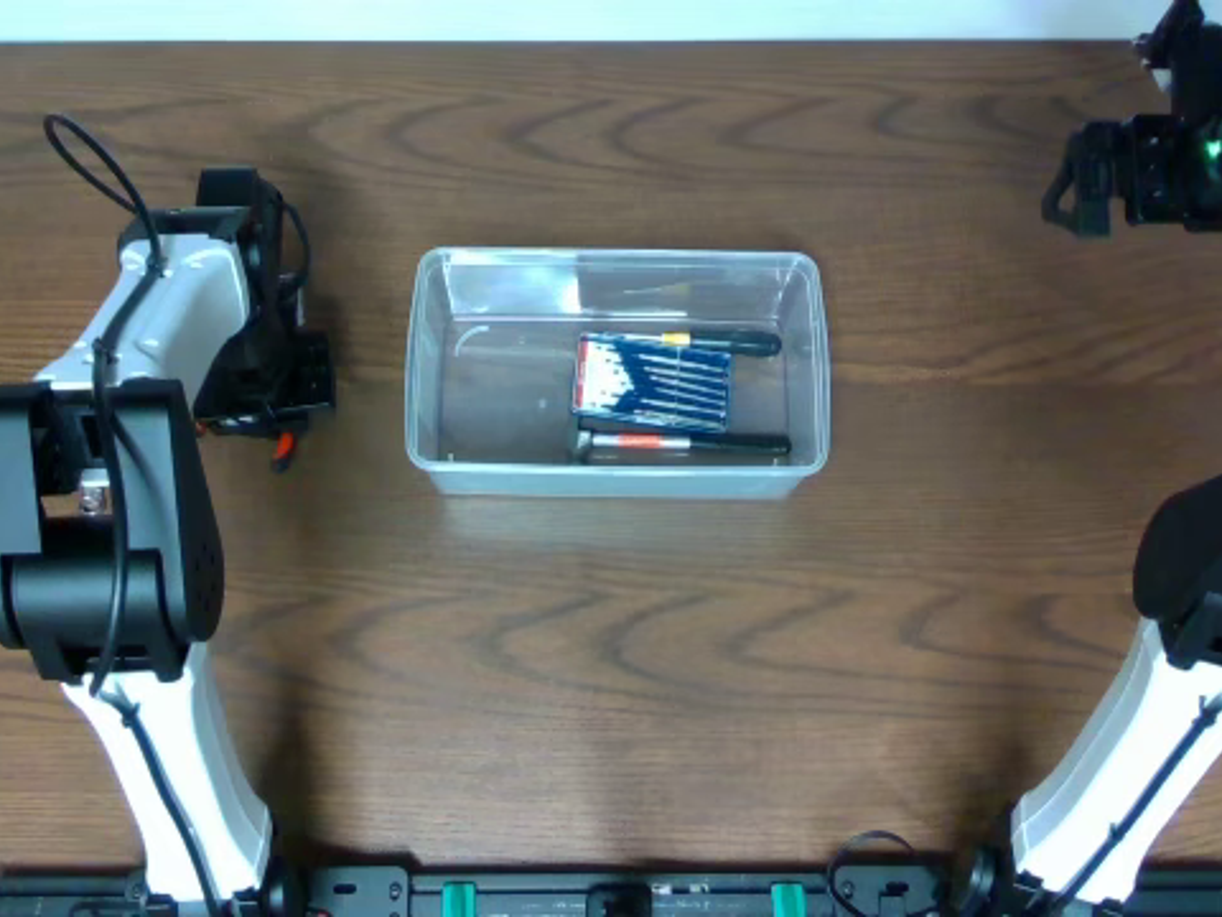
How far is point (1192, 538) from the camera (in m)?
0.53
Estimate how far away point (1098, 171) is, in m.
0.71
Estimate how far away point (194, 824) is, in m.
0.63
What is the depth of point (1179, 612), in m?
0.54
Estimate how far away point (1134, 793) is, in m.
0.61
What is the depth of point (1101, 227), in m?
0.71
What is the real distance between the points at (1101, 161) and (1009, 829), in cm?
41.0
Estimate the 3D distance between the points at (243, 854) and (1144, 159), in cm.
66.8
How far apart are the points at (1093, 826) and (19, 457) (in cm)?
58.1
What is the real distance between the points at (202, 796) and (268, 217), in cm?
39.5
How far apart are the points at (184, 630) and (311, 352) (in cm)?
37.9
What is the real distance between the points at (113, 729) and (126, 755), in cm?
2.0
